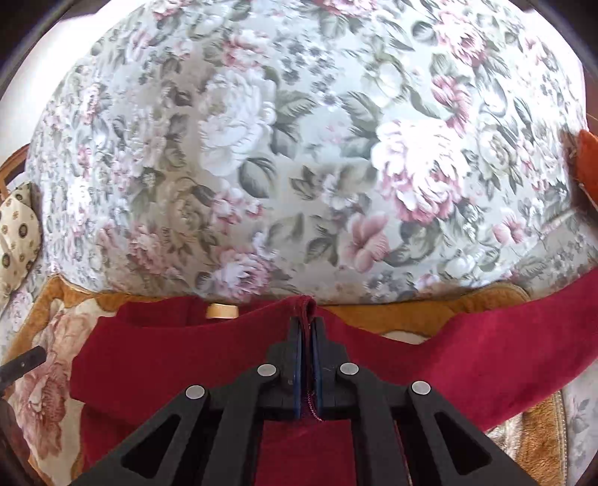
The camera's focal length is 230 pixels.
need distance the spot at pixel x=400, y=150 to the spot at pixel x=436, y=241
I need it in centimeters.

10.9 centimeters

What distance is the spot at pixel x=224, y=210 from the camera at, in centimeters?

25.4 centimeters

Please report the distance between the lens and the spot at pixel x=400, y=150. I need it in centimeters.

21.2 centimeters

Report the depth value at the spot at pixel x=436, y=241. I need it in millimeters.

230 millimeters

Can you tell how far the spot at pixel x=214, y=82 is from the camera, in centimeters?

20.5 centimeters

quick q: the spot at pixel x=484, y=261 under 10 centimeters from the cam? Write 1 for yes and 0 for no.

0

